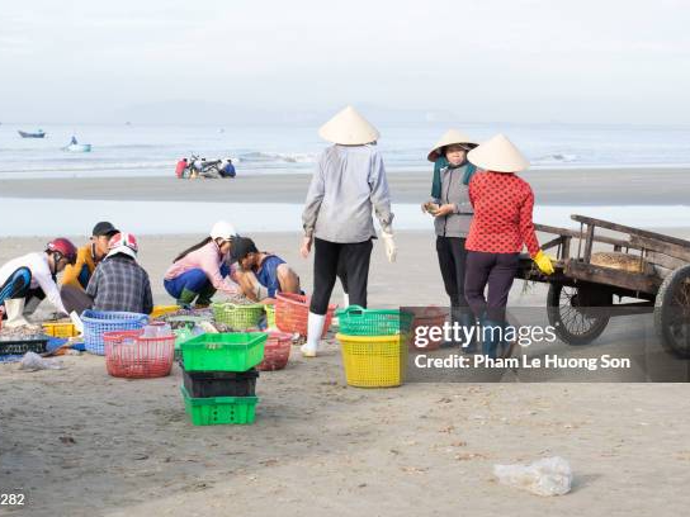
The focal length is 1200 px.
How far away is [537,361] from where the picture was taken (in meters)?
9.96

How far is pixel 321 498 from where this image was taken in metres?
6.12

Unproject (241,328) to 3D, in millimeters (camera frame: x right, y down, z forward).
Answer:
(-947, 645, 10958)

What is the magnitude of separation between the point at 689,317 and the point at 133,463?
490 cm

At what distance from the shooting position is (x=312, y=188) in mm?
9615

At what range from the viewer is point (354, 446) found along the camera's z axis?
23.6 feet

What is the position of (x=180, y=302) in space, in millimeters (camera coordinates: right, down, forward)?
(-1676, 447, 12206)

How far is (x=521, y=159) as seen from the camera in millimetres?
9080

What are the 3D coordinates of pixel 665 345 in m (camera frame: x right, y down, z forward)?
(2.51, 0.68, 9.44)

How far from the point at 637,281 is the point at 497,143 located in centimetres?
162

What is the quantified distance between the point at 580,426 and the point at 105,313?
14.1ft

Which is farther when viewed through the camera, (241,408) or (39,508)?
(241,408)

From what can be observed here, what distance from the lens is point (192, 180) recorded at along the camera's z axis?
130 feet

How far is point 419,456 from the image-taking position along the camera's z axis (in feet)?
22.8

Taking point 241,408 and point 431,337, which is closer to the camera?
point 241,408

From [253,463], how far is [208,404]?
3.05ft

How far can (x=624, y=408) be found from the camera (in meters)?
8.30

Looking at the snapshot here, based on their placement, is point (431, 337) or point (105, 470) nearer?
point (105, 470)

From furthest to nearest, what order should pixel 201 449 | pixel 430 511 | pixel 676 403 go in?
pixel 676 403, pixel 201 449, pixel 430 511

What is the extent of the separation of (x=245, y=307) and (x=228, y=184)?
27.3 meters

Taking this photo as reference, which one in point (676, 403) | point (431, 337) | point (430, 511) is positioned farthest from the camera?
point (431, 337)

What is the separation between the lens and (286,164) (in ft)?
186

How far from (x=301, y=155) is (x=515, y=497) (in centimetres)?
6039
